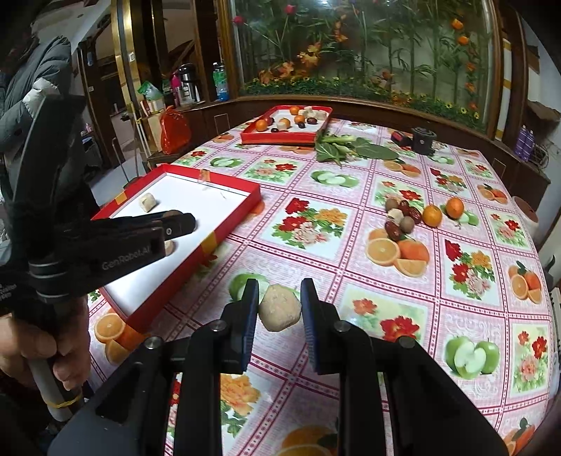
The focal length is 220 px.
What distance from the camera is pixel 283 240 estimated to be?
271 mm

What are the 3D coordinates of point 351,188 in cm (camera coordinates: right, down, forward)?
(12.1, -7.0, 33.9)

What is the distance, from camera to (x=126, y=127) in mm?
3233

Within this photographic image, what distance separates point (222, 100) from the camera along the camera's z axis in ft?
4.426

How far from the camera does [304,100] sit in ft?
3.805

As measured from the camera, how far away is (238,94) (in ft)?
4.399

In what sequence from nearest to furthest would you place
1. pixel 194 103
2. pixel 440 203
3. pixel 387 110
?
pixel 440 203 < pixel 387 110 < pixel 194 103

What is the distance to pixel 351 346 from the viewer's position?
6.6 cm

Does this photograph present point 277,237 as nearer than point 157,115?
Yes

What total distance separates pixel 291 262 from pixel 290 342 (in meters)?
0.093

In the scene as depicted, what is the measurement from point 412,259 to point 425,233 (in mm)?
61

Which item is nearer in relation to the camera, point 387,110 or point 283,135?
point 283,135

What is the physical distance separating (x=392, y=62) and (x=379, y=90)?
8.76 inches

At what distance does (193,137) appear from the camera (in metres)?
1.482

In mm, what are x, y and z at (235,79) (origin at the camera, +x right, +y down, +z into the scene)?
(-302, -1087, 1252)

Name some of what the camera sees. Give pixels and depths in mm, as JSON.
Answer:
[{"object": "counter", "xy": [350, 225], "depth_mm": 280}]

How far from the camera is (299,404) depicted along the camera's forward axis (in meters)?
0.134

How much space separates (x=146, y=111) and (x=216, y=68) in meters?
0.877
